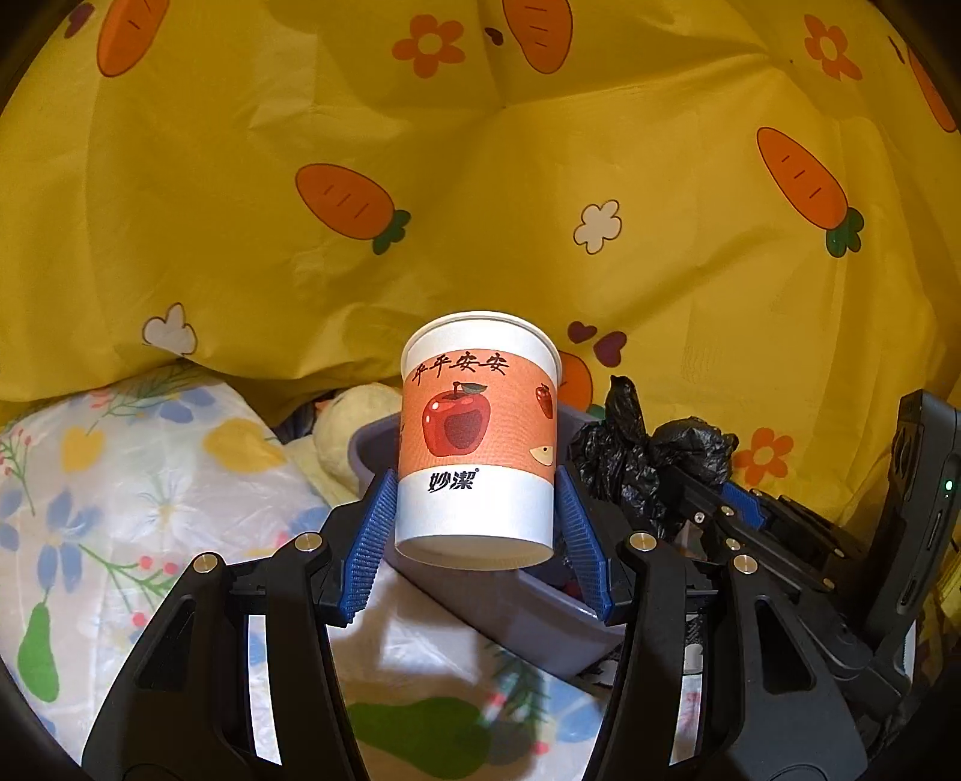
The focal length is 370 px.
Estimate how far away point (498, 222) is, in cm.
45.9
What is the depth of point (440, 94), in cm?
34.1
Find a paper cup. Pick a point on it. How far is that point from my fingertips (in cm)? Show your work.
Where the fingertips would meet: pixel (475, 478), depth: about 13.1 cm
Paper cup: pixel (482, 375), depth: about 11.6 cm
Ahead = object depth - fingertip depth = 11.6 - 13.1 = -1.5 cm
Right of the fingertips: about 0.2 cm
Down from the fingertips: about -3.7 cm
Total distance = sqrt(ahead^2 + right^2 + down^2) = sqrt((-1.5)^2 + 0.2^2 + (-3.7)^2) = 4.0 cm
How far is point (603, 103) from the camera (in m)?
0.33
